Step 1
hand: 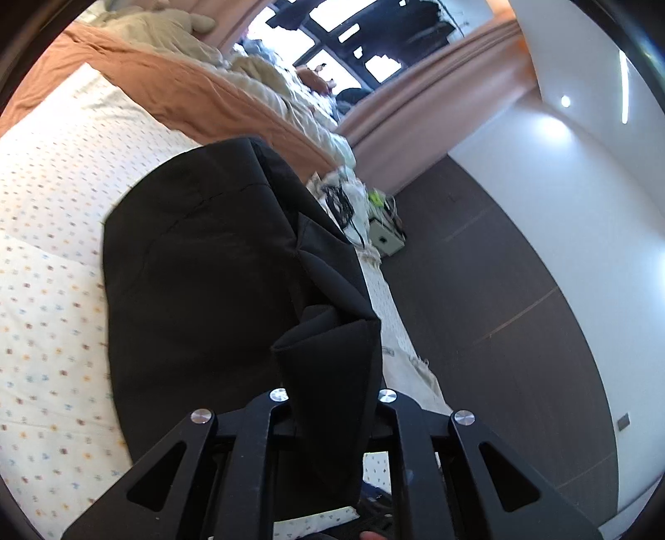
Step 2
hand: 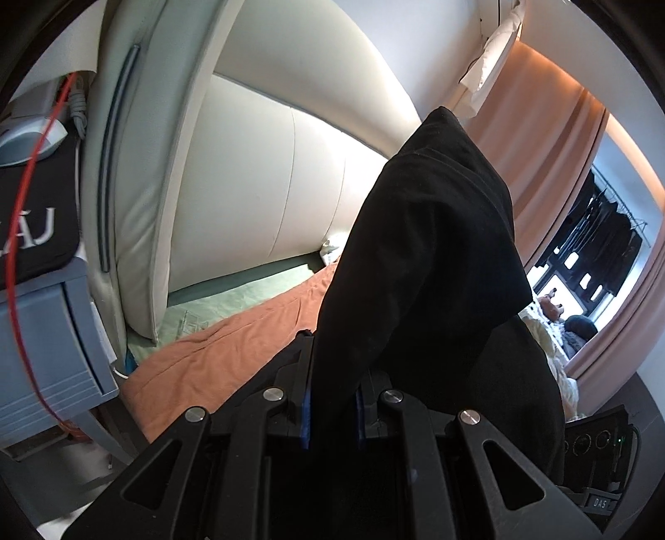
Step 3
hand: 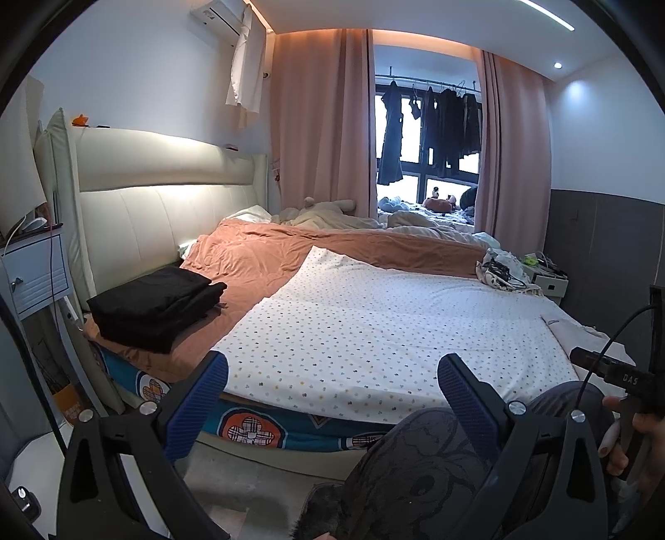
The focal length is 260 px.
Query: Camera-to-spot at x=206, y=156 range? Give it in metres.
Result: 1.22 m.
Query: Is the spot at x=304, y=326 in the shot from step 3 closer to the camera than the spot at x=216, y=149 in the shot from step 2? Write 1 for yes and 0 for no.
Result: 0
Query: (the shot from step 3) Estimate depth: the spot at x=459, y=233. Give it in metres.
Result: 1.36 m.
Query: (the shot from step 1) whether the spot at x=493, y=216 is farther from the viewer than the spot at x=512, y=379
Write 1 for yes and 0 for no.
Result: 1
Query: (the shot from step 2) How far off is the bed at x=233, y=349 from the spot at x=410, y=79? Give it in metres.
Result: 1.10 m.
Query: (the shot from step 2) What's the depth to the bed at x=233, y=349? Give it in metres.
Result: 0.41 m.
